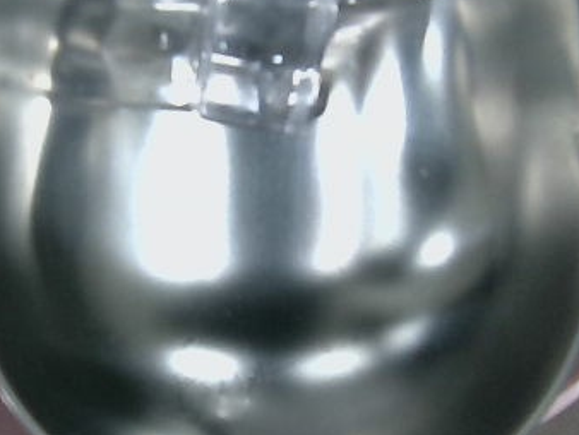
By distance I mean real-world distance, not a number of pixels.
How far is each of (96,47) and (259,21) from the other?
28mm

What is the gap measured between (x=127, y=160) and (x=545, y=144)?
0.069 metres

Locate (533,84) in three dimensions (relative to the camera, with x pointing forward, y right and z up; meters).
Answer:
(0.140, 0.041, 0.022)

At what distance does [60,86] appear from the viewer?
13.2cm

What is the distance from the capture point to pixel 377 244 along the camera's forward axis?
132 millimetres

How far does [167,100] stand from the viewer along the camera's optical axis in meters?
0.134

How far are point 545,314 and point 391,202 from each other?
3.0 cm

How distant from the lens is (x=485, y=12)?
0.143 metres

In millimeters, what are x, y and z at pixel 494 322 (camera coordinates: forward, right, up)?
(127, 32, -17)

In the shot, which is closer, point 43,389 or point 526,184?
point 43,389

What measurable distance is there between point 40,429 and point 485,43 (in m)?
0.097

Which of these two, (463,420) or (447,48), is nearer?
(463,420)

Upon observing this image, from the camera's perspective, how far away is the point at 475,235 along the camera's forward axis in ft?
0.434

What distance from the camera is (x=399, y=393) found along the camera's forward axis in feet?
0.404

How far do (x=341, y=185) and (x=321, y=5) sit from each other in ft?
0.105

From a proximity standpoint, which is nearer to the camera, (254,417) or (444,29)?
(254,417)

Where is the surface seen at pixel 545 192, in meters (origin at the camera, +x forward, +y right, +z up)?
(0.134, 0.041, 0.004)

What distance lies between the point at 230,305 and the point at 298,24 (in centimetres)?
5.0

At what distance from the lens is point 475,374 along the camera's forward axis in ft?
0.406

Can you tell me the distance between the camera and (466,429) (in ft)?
0.393

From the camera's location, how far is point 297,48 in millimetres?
139
